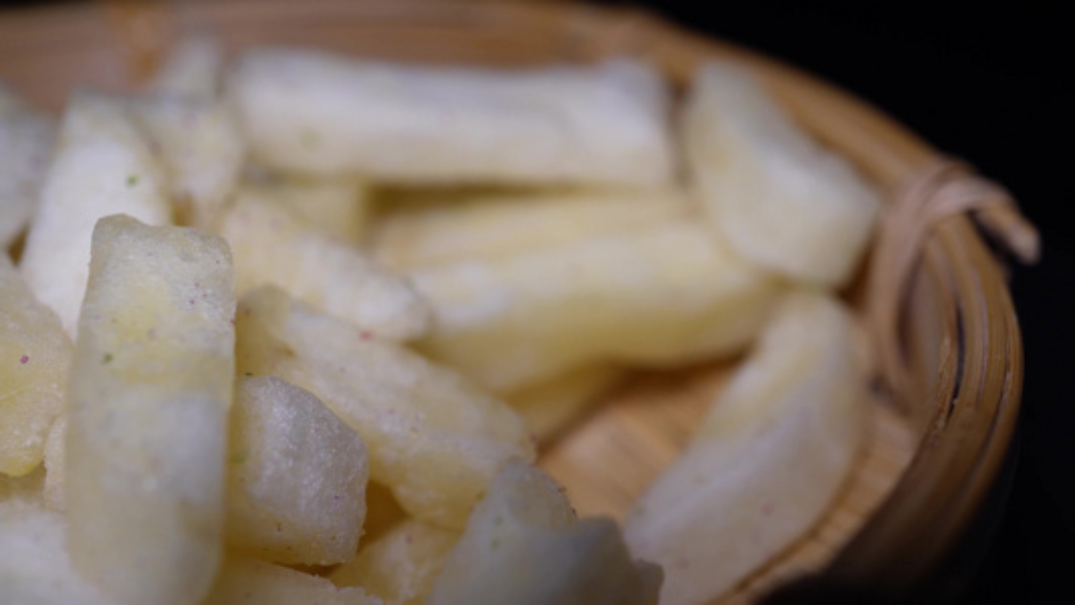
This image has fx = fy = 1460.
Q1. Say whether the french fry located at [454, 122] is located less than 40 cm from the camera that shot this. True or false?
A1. true

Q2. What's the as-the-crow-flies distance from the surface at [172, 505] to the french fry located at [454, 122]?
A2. around 6.6 cm

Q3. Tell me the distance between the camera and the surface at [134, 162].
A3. around 13.2 cm

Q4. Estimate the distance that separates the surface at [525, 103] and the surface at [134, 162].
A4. around 5.0 cm

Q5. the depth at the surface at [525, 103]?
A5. around 16.6 cm

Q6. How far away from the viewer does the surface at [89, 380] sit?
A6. around 11.0 cm

